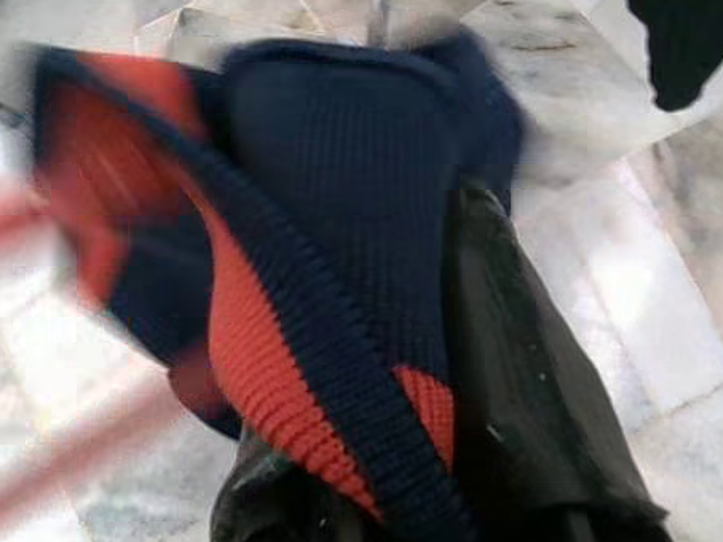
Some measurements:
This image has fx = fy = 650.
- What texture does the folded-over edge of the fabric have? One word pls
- Ribbed
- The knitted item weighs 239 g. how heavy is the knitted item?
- The knitted item weighs 239 g.
- How far is the point at column 56, row 437 from me, looking through this camera? Answer in centimeters. Return JSON.
- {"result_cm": 79.6}
- what depth is the point at column 56, row 435 at
Answer in centimeters. Return JSON.
- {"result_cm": 79.7}
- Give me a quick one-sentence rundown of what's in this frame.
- A navy and red-orange knitted item is up close in front of the camera, partly motion-blurred, with dark gripper-like parts at the bottom and a pale tiled floor behind.
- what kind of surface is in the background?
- Pale marble-look tiles
